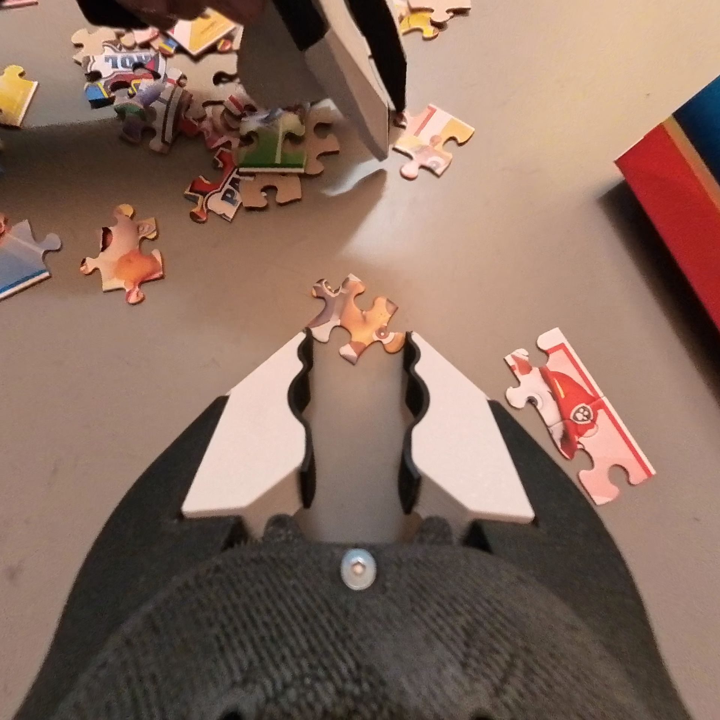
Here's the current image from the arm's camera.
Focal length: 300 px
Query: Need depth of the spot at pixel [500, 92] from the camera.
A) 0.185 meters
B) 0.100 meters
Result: A
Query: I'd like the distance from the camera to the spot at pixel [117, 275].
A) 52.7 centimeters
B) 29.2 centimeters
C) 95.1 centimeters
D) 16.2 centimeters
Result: D
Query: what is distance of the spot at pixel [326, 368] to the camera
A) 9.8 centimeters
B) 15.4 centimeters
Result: B
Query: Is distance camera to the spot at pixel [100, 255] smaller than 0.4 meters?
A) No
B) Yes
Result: B
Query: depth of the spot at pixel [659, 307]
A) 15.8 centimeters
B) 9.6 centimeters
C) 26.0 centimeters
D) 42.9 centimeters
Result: A
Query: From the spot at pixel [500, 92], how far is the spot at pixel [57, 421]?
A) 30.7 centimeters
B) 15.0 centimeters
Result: A
